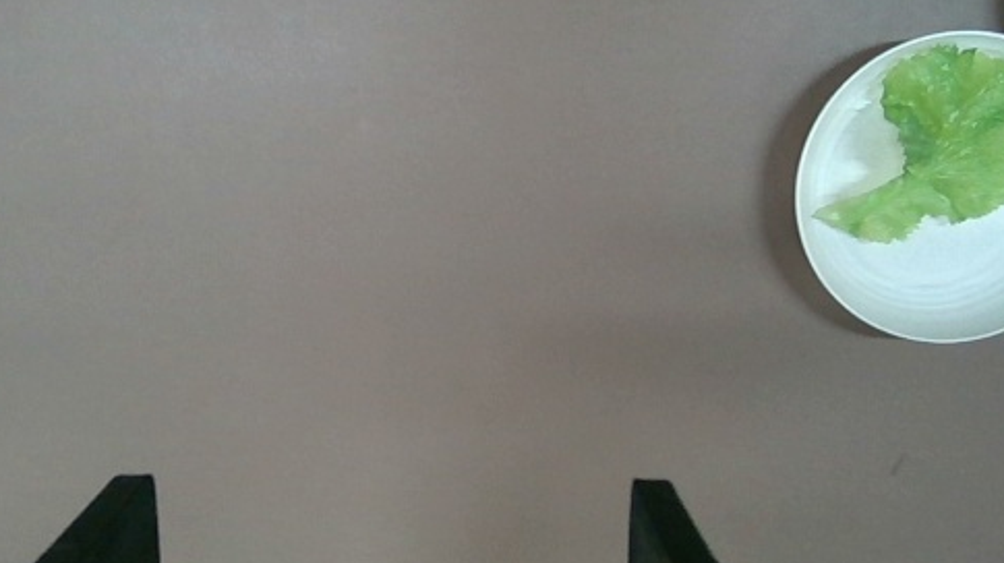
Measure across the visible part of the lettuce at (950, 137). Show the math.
True span ≈ 14.4 cm
Edge pixels: (899, 239), (992, 56)
Apparent span = √((992 - 899)² + (239 - 56)²) = 205 px
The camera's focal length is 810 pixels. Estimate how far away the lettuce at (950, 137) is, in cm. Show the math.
Distance from the camera = focal length · true span / apparent span = 810 · 14.4 / 205 = 56.9 cm
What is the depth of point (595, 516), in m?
0.65
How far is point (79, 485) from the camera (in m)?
0.67
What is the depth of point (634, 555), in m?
0.15
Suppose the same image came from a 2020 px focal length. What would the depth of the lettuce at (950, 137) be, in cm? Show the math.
Distance from the camera = focal length · true span / apparent span = 2020 · 14.4 / 205 = 141.9 cm
